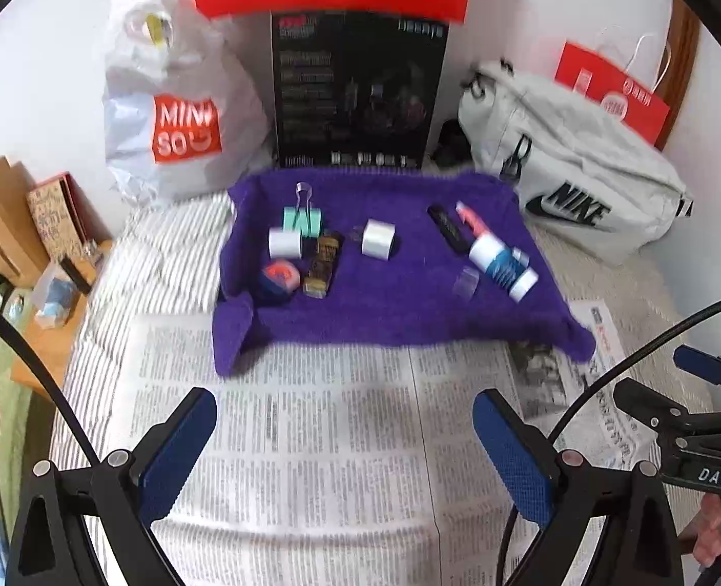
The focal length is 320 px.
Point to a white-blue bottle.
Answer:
(501, 265)

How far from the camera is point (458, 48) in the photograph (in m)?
0.364

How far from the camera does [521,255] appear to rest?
1.056ft

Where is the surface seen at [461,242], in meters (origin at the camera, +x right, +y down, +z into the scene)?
(0.114, -0.057, 0.340)

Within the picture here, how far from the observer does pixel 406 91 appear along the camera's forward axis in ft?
1.121

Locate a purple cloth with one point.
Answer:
[391,304]

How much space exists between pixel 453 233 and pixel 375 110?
0.191 metres

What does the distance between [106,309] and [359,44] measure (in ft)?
1.374

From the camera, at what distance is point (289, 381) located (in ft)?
0.799

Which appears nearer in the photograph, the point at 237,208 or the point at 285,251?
the point at 285,251

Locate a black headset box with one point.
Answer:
(358, 95)

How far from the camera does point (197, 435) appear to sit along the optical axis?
0.279 feet

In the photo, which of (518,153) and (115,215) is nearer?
(518,153)

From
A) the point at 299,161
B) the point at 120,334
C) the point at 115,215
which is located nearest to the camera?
the point at 120,334

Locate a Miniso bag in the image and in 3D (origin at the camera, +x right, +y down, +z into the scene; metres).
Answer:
[176, 115], at (-0.198, -0.197, 0.261)

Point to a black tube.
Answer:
[445,225]

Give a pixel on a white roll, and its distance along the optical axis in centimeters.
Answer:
(284, 243), 29.7 centimeters

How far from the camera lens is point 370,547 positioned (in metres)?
0.164

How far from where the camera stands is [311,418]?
8.93 inches

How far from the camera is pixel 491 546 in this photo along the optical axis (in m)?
0.163

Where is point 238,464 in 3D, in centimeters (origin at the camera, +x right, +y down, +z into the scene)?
(-8.9, 12.7, 19.6)

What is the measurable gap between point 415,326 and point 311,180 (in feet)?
0.734

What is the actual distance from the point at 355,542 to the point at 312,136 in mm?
445
